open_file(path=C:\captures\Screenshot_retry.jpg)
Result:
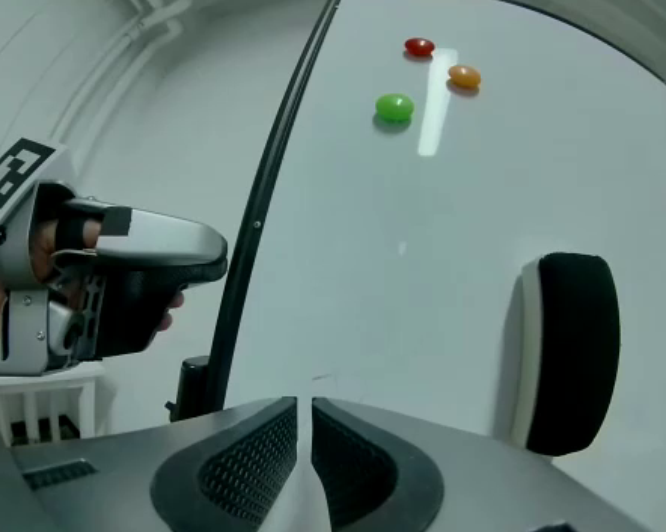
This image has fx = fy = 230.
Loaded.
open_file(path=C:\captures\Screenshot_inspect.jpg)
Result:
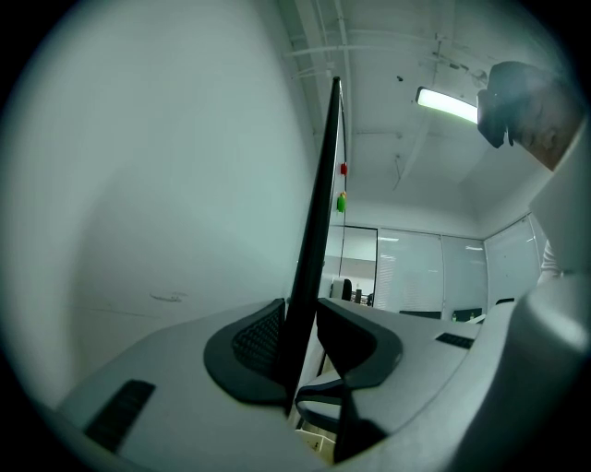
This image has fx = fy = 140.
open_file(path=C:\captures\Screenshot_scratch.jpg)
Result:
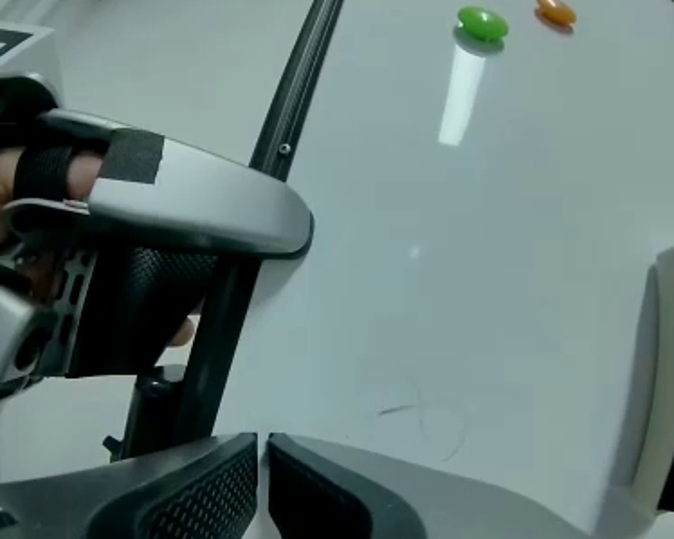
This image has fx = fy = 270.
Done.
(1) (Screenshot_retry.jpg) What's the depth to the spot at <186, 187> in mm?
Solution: 836
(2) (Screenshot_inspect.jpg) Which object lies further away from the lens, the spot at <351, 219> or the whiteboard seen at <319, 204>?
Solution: spot at <351, 219>
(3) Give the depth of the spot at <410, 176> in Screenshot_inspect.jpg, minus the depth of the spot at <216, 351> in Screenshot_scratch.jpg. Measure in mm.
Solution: 2273
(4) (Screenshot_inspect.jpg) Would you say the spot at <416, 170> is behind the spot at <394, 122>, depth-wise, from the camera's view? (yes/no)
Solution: yes
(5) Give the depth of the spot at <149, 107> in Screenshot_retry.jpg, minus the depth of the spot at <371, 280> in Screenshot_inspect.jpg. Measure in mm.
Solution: -1432
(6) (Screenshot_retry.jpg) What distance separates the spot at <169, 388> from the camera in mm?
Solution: 644
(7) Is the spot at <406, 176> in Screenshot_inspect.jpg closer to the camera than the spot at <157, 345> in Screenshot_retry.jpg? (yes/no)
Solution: no
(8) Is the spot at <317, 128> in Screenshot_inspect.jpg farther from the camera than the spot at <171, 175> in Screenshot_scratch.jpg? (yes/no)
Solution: yes
